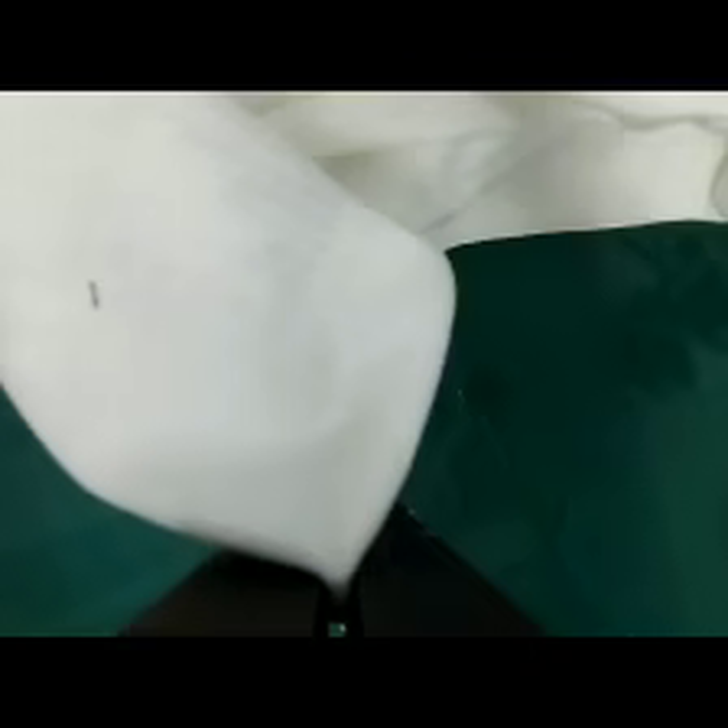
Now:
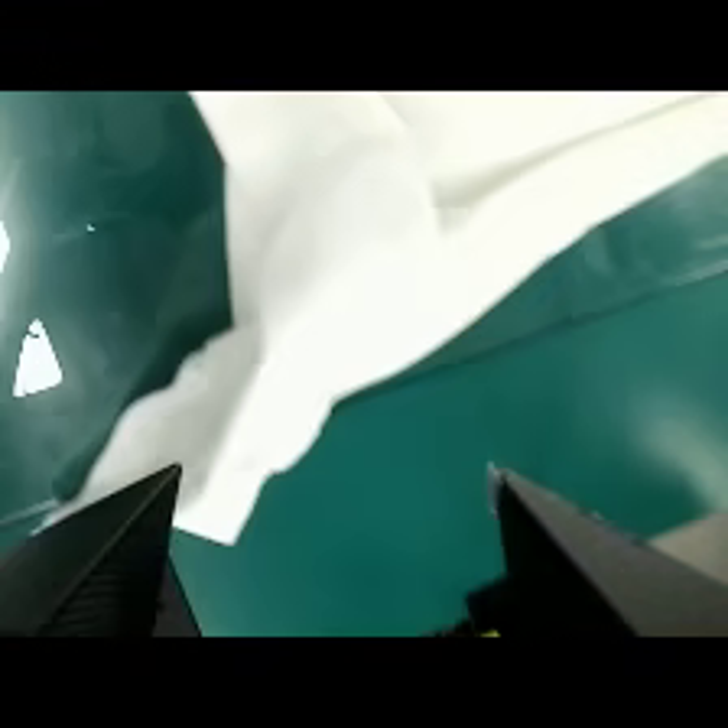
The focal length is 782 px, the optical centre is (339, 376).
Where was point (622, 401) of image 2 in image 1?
out of view
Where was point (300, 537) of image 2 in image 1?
out of view
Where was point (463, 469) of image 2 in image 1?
out of view
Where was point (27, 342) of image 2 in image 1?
out of view
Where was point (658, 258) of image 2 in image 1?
out of view
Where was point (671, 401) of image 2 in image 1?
out of view
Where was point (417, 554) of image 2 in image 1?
out of view
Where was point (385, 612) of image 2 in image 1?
out of view
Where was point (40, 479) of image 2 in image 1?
out of view
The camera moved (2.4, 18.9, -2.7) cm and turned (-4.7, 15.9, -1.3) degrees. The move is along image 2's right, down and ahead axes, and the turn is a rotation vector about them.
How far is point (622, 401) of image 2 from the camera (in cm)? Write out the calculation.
Same point in image 1: out of view, so can't triangulate
Depth: about 48.7 cm
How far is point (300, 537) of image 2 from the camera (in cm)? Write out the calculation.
Same point in image 1: out of view, so can't triangulate
Depth: about 44.2 cm
